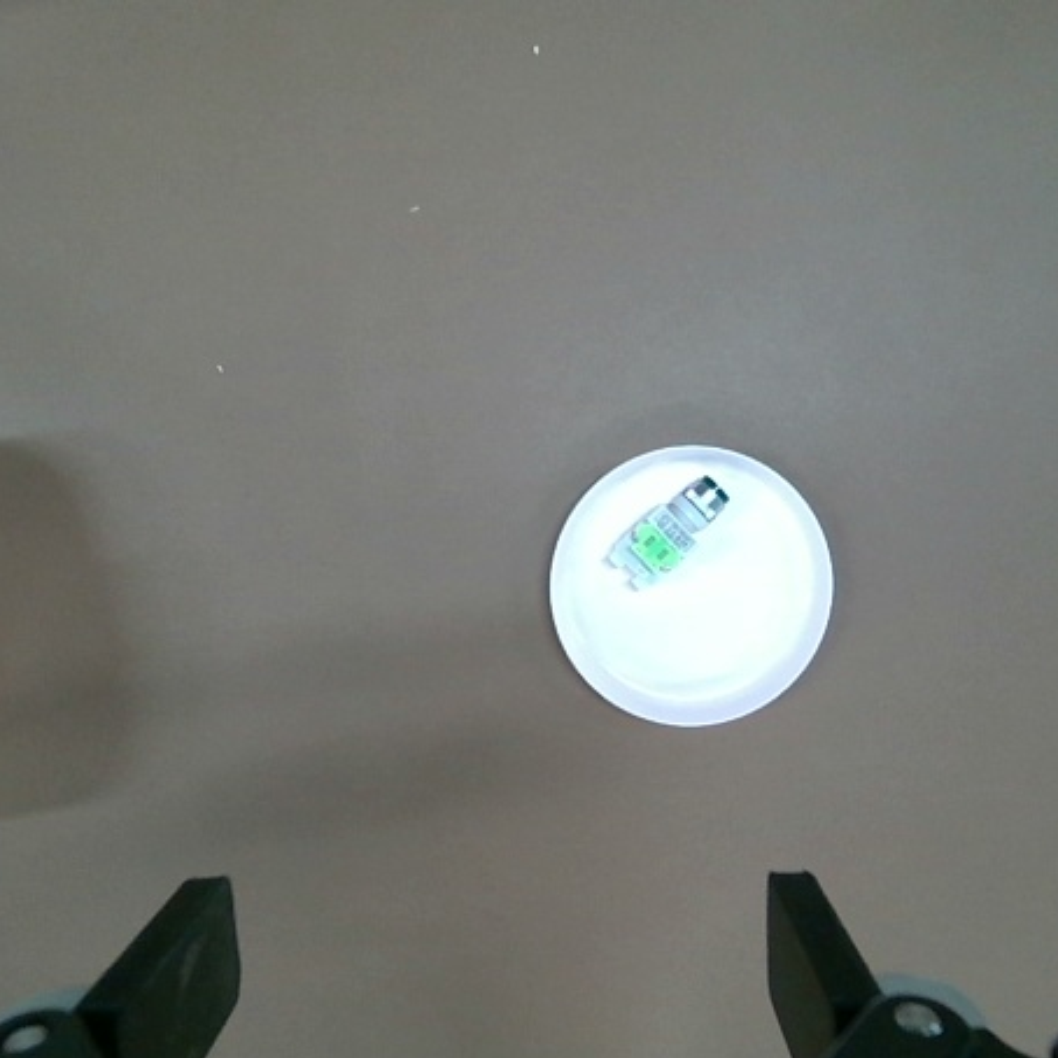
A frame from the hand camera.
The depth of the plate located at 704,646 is 605 millimetres.
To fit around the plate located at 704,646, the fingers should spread 184 millimetres.
